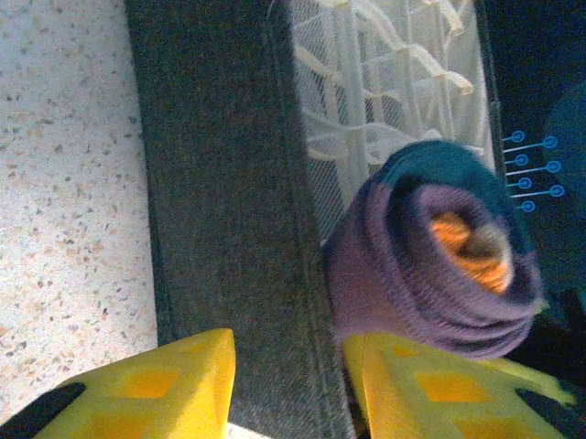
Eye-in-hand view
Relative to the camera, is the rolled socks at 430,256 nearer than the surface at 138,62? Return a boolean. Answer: true
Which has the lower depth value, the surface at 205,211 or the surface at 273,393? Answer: the surface at 273,393
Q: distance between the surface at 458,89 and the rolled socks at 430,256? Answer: 303 millimetres
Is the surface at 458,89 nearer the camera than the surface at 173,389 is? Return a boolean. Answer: false
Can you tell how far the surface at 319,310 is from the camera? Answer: 102 millimetres
